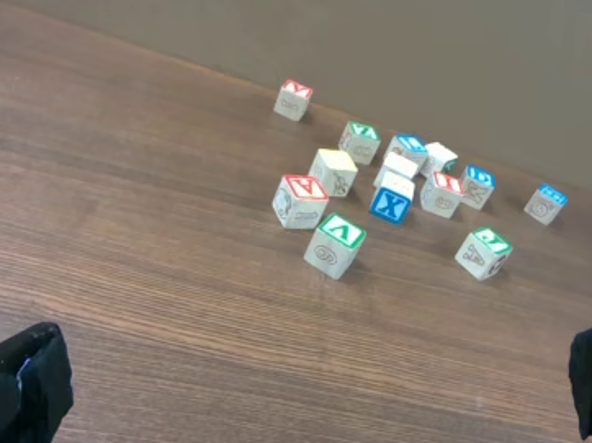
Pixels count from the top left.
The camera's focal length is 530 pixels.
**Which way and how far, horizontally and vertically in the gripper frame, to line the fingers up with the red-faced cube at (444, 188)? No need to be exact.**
It's 11cm to the right and 17cm down in the gripper's frame.

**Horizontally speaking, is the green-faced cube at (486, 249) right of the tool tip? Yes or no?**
yes

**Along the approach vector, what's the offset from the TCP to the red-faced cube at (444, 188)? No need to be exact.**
I'd say 37cm.

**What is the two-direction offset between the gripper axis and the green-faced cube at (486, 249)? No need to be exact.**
You'd move 13cm to the right and 19cm down.

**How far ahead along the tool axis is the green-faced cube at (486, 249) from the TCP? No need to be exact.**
Still 29cm.

